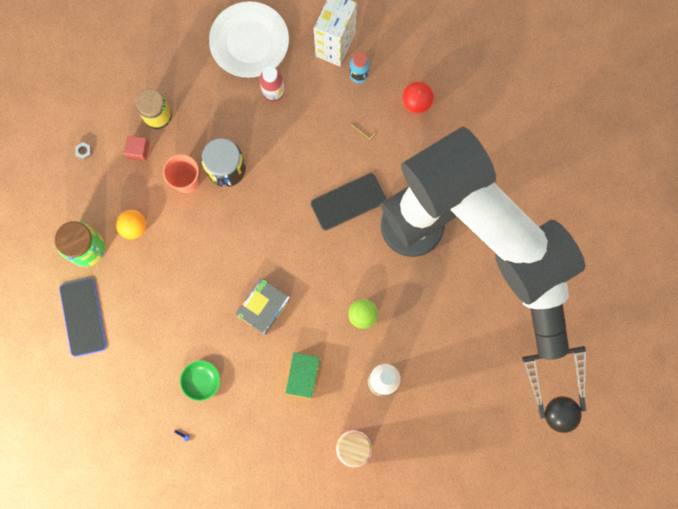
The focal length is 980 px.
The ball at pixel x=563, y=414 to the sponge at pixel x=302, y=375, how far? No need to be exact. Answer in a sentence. The distance separating the ball at pixel x=563, y=414 and the sponge at pixel x=302, y=375 is roughly 0.6 m.
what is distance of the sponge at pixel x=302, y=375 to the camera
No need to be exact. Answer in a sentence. The estimated depth of the sponge at pixel x=302, y=375 from the camera is 2.0 m.
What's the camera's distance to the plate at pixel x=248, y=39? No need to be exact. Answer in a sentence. From the lens, the plate at pixel x=248, y=39 is about 2.2 m away.
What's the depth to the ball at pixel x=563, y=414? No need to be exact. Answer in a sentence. The z-distance from the camera to the ball at pixel x=563, y=414 is 1.8 m.
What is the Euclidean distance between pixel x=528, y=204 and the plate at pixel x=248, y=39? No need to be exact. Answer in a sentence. The real-world distance between pixel x=528, y=204 and the plate at pixel x=248, y=39 is approximately 0.7 m.
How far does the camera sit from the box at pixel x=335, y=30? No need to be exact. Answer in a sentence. The distance from the camera to the box at pixel x=335, y=30 is 2.0 m.
